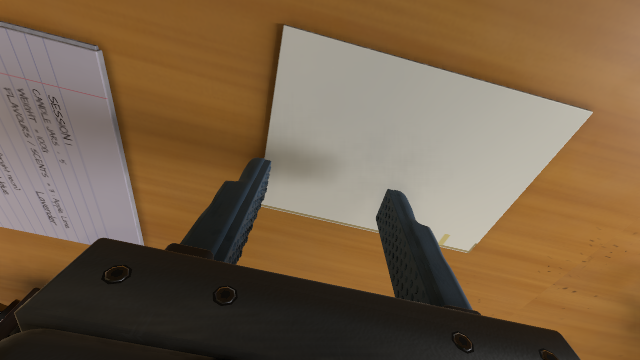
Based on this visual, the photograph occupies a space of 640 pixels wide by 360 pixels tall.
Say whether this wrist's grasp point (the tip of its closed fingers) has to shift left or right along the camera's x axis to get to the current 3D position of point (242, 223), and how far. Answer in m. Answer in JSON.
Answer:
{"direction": "left", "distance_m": 0.030}

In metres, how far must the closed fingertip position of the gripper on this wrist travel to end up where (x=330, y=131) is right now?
0.034

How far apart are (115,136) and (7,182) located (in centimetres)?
10.6

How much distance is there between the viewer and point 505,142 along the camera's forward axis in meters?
0.157

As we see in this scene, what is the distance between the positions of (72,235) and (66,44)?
0.536ft

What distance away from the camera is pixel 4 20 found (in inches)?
5.53

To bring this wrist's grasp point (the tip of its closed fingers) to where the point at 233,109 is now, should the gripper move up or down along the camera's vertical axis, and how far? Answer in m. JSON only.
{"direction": "up", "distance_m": 0.045}

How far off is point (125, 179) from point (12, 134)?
0.221 feet

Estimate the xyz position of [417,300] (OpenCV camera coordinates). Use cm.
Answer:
(3.2, 3.9, 9.3)

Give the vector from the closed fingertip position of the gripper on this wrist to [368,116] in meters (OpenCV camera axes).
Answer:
(0.023, -0.040, 0.001)

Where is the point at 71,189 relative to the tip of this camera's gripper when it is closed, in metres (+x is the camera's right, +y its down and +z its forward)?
(-0.179, 0.001, 0.048)

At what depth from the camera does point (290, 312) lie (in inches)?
2.22

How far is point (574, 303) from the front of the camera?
0.801 feet

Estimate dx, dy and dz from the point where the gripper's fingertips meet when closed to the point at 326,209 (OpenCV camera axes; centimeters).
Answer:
(0.1, 1.5, 4.4)

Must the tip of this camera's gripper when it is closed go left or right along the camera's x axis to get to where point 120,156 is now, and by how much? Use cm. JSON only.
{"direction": "left", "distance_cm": 13.0}

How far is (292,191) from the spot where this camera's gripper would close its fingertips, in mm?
42

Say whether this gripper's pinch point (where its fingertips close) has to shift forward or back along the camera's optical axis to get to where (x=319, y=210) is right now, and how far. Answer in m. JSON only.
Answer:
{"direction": "forward", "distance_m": 0.045}

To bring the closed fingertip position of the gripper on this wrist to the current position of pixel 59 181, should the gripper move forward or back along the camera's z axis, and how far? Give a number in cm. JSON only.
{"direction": "forward", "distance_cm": 4.4}

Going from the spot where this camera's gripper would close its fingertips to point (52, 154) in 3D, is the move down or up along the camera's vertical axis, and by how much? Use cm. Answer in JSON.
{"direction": "up", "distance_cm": 2.2}

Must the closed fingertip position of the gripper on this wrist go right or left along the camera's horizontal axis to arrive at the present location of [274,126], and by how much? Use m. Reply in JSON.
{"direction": "left", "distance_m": 0.029}
